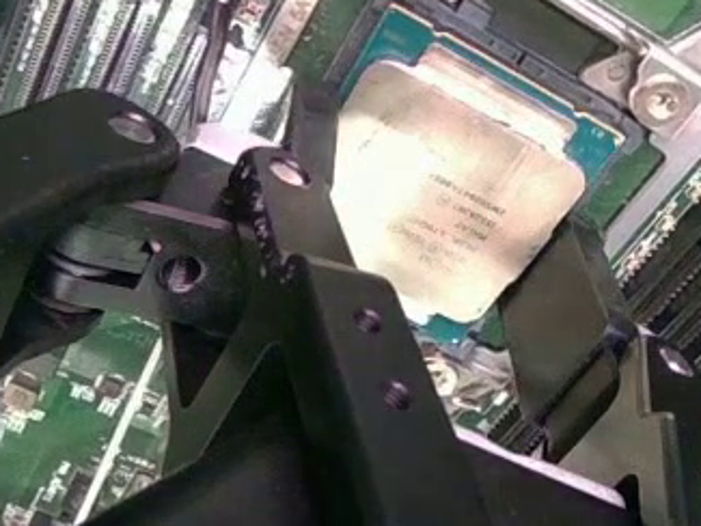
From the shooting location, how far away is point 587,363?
0.413ft

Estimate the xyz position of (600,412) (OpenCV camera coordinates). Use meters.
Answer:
(0.035, 0.021, 0.118)

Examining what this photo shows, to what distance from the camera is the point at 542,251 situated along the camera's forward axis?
151 millimetres

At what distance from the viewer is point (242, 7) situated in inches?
5.47

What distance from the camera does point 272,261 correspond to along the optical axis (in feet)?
0.324

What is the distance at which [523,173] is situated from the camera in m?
0.140

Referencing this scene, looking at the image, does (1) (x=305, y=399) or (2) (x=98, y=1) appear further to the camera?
(2) (x=98, y=1)

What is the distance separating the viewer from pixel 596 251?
0.143m

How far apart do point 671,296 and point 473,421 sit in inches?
1.98

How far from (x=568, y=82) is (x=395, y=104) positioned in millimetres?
29

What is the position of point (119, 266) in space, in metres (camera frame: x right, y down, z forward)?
(-0.029, 0.000, 0.108)

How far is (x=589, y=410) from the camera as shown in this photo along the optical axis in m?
0.120

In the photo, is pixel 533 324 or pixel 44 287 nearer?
pixel 44 287

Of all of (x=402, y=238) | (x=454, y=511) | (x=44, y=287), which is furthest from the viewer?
(x=402, y=238)

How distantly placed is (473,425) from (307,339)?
0.359ft

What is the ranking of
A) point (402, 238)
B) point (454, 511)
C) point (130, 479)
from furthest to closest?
point (130, 479) → point (402, 238) → point (454, 511)

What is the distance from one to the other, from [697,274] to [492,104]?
56 millimetres

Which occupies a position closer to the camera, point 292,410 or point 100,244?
point 292,410

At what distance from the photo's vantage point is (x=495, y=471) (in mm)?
88

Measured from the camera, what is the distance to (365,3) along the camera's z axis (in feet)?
0.449

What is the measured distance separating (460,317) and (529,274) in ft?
0.052

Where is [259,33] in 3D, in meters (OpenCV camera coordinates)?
(-0.015, -0.038, 0.141)

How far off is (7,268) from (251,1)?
2.66 inches
